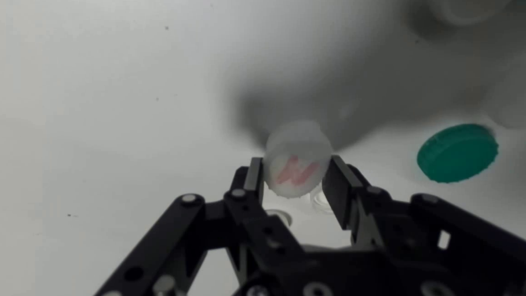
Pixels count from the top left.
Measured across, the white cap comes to 0.035 metres.
